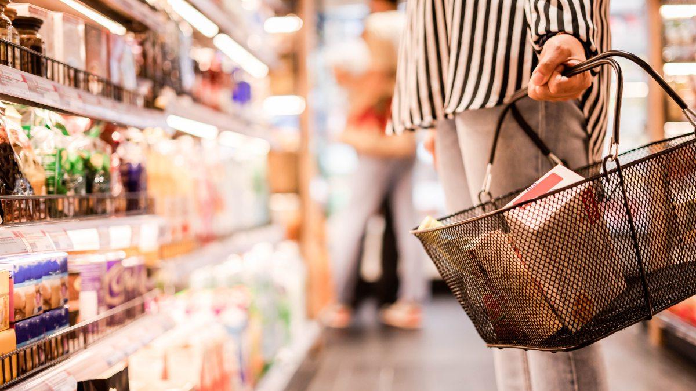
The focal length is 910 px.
Question: How wide is the gray jeans near <369, 205> from the gripper's point of view? No need to be exact.
Answer: Around 0.4 m, I'd say.

Question: is the purple package near <87, 286> thinner than 0.13 m across
Answer: yep

Question: How far is it from the purple package near <87, 286> over to the gray jeans near <369, 205>? No need to be exact.
Answer: 2.3 m

